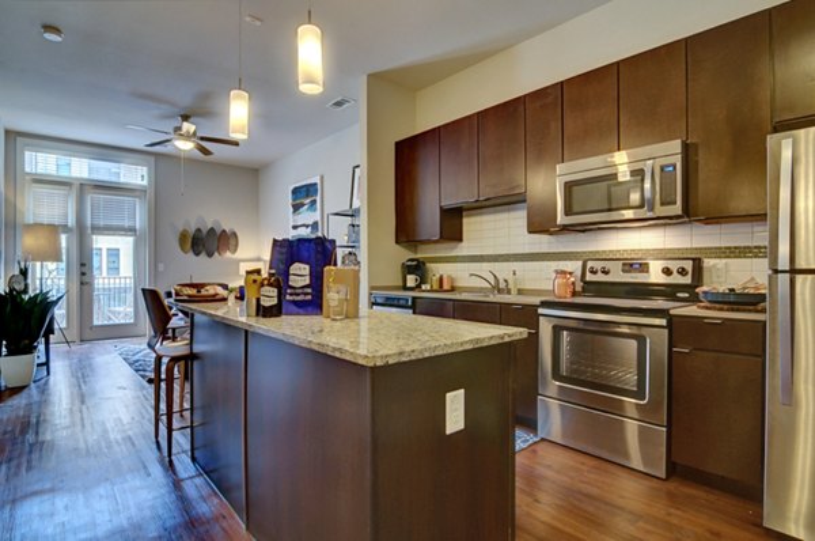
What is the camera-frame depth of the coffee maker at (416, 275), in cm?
432.4
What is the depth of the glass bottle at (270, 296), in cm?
176.7
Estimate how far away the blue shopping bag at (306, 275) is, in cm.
183.3
